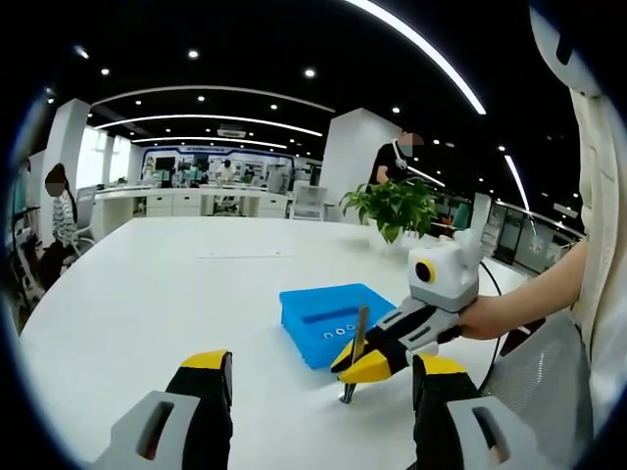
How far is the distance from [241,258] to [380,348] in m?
0.464

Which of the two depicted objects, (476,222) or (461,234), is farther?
(476,222)

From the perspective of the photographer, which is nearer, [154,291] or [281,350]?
[281,350]

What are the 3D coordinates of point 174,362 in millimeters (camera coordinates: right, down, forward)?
(-187, 134, 181)

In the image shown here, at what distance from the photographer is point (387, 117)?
308.3 cm

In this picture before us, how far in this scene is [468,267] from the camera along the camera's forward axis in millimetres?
171

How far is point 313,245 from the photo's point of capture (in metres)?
0.769

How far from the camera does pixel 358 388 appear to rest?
21.6 centimetres

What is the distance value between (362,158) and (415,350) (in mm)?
3342

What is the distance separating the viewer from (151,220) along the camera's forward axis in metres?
0.722

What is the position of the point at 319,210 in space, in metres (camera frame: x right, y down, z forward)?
(-0.077, -0.689, 3.067)

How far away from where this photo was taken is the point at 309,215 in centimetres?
300.8

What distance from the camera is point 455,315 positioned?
0.559 feet

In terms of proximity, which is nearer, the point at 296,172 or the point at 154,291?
the point at 154,291

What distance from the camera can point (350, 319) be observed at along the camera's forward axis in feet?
1.166

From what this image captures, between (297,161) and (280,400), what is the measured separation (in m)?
5.577

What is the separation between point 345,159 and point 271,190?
1353 millimetres
